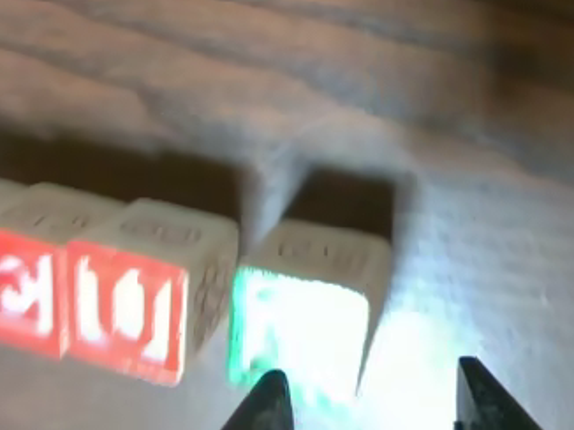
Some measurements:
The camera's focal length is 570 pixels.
Prompt: Is the gripper's horizontal pixel coordinate larger or smaller than the block located at column 154, row 259's, when x is measured from the left edge of the camera image?
Response: Larger.

Prompt: The arm nudges the block located at column 154, row 259 directly toward the red-edged cube located at column 7, row 240. In which image direction does the block located at column 154, row 259 move, right or left?
Response: Left.

Prompt: If the centre marker had to be moved to sit on the red-edged cube located at column 7, row 240, should the marker go left or right?
Response: Left.

